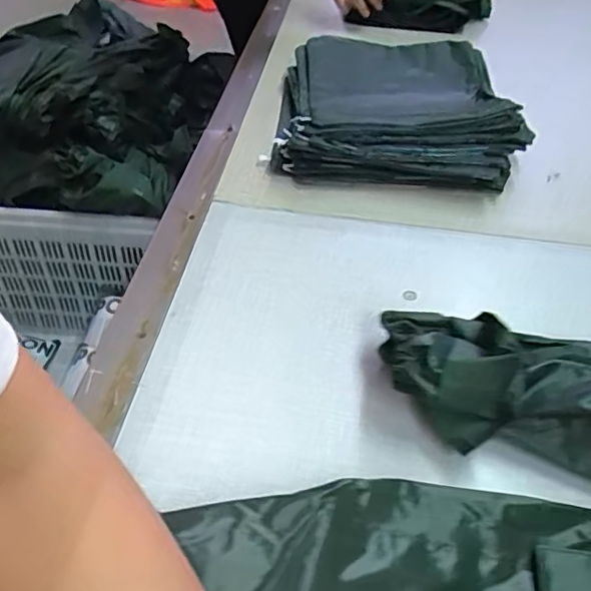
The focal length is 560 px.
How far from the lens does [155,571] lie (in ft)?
0.817

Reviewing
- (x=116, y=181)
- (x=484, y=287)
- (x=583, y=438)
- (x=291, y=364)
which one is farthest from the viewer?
(x=116, y=181)

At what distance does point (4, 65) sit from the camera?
1311mm

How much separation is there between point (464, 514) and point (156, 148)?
1160 mm

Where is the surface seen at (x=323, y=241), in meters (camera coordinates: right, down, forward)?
(0.031, -0.061, 0.639)

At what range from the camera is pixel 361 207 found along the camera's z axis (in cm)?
68.4

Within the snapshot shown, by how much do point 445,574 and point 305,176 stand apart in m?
0.478

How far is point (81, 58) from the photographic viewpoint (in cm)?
134.1

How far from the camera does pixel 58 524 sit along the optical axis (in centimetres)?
23.7

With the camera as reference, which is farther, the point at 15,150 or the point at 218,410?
the point at 15,150

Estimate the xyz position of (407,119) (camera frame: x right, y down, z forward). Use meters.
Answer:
(0.146, -0.230, 0.739)

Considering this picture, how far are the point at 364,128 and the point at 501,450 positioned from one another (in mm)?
426

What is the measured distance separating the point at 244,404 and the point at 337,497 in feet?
0.423

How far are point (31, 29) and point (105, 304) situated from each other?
0.737 m

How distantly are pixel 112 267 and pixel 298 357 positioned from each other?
36.78 inches

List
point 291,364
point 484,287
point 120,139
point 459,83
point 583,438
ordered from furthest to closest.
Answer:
point 120,139 > point 459,83 > point 484,287 > point 291,364 > point 583,438

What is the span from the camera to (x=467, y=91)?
2.901 ft

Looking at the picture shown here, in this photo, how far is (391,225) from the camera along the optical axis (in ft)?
2.193

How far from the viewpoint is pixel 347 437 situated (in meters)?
0.460

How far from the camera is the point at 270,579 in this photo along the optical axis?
342mm

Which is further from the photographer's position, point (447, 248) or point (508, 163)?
point (508, 163)

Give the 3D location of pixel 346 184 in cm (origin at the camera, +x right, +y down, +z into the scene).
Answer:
(6.4, -13.9, 71.0)

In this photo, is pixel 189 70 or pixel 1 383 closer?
pixel 1 383
